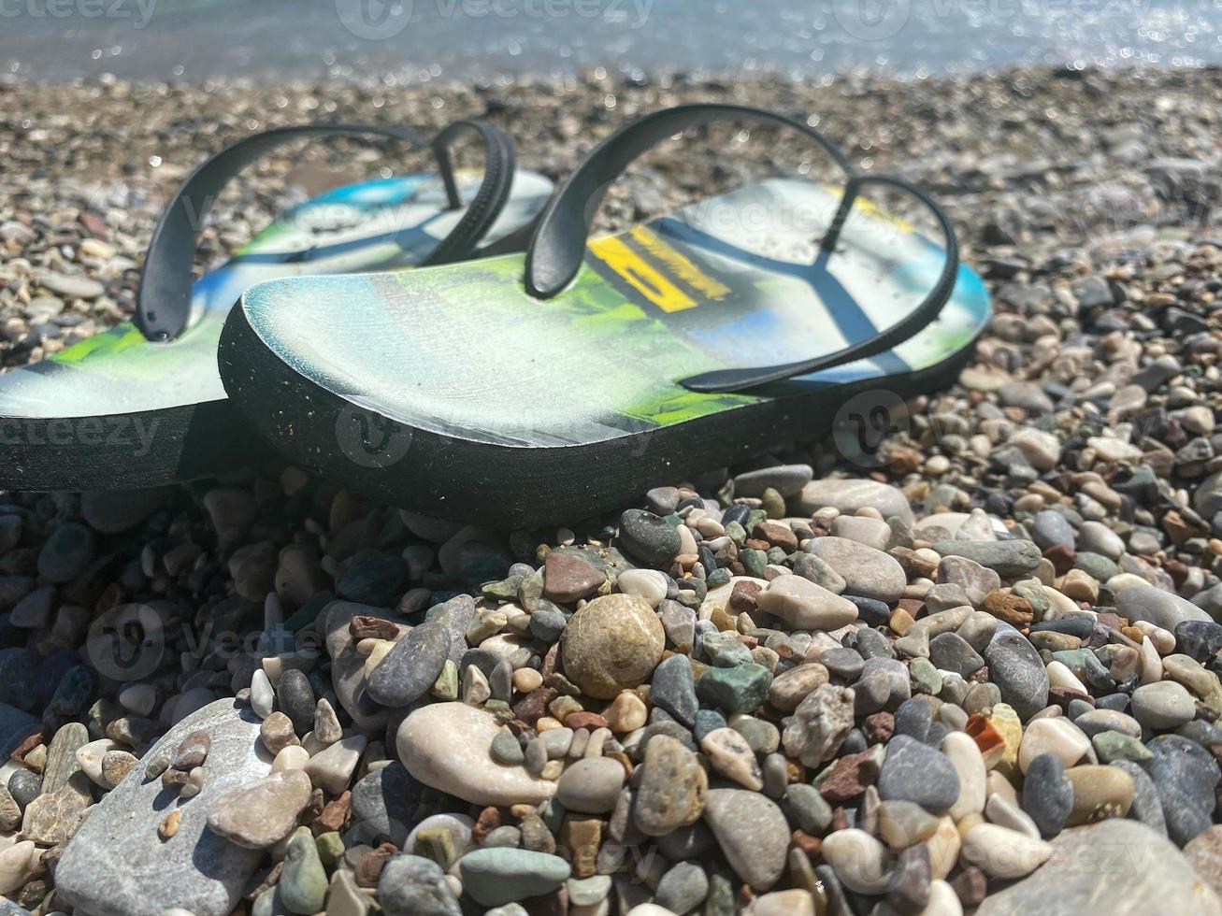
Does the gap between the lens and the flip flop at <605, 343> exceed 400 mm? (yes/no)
yes
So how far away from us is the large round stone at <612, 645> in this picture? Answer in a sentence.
Its depth is about 362 mm.
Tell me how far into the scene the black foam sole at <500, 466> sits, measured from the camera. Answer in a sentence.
It's 389 mm away.
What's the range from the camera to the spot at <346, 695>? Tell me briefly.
Maybe 369 mm.
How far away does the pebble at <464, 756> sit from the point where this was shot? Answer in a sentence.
It's roughly 342 mm from the lens.
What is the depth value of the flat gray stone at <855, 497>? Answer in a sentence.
The flat gray stone at <855, 497> sits about 459 mm away.
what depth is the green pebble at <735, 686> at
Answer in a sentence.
Its depth is about 351 mm.
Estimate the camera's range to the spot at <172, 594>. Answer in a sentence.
I'd estimate 467 mm.
